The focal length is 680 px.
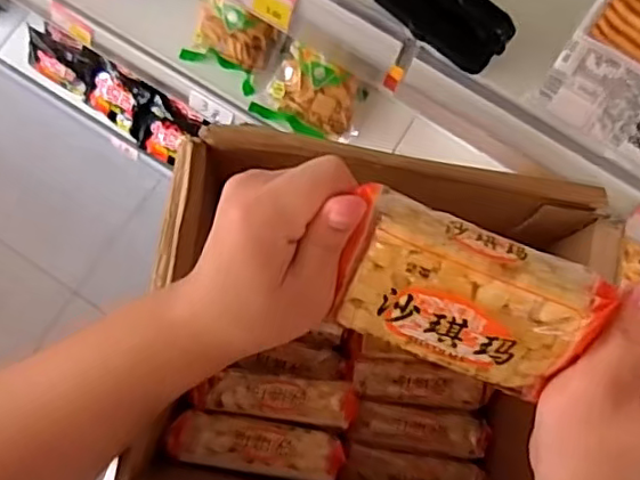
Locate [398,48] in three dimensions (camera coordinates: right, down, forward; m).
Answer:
(0.060, -0.147, 0.519)

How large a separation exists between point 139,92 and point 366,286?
3.699 ft

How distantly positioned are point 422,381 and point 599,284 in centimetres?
26.6

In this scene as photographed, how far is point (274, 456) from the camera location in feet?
1.541

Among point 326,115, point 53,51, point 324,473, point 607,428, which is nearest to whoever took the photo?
point 607,428

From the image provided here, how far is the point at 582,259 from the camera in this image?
0.455 meters

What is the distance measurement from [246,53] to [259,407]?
0.554 m

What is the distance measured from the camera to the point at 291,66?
87.1 centimetres

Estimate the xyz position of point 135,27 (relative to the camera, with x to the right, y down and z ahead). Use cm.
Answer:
(-25.8, -29.7, 94.4)

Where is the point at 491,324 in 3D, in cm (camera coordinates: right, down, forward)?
(7.8, 3.9, 31.0)

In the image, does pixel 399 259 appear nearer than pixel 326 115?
Yes

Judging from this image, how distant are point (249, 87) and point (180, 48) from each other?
0.360 ft

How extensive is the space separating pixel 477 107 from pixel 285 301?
0.289 m

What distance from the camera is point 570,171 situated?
0.520m

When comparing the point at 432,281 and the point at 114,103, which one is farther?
the point at 114,103

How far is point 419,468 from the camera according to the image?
549mm

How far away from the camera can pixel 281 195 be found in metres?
0.294

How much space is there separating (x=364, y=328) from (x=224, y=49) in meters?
0.656

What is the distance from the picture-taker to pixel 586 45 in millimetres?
456

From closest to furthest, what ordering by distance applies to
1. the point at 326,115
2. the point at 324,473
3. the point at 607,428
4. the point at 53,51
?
1. the point at 607,428
2. the point at 324,473
3. the point at 326,115
4. the point at 53,51

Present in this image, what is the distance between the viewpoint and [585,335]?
1.031 ft

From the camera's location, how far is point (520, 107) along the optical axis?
19.78 inches

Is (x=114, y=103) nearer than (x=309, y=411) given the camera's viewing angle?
No
